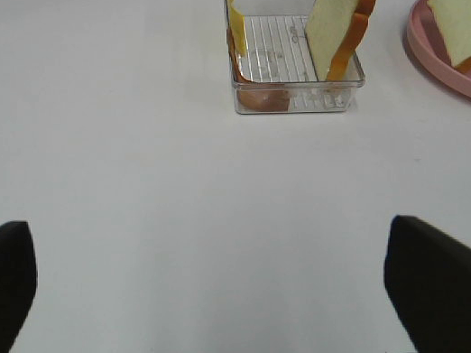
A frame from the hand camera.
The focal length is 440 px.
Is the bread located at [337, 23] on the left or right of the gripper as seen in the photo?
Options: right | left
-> right
